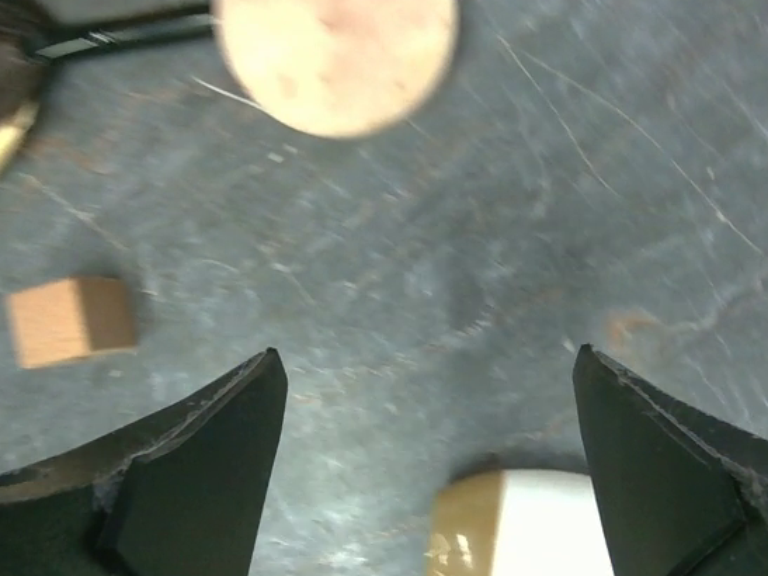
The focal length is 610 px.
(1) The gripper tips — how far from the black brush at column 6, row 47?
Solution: 239 mm.
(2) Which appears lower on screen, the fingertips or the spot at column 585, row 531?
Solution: The spot at column 585, row 531.
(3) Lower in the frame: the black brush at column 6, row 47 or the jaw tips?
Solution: The jaw tips.
